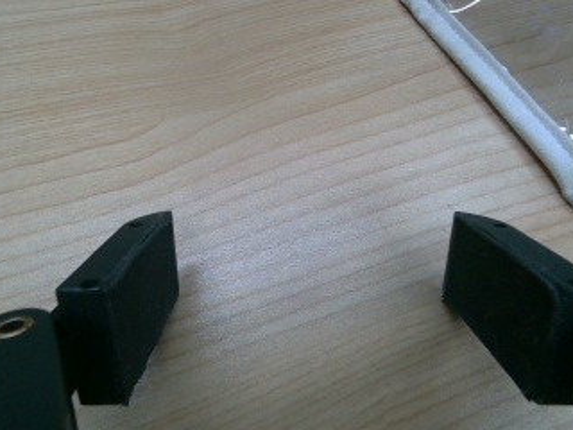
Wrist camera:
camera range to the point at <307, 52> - 0.157 metres
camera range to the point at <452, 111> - 0.145 metres
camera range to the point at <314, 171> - 0.131 metres
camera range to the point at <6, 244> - 0.115 metres
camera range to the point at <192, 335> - 0.105 metres
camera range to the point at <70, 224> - 0.119 metres
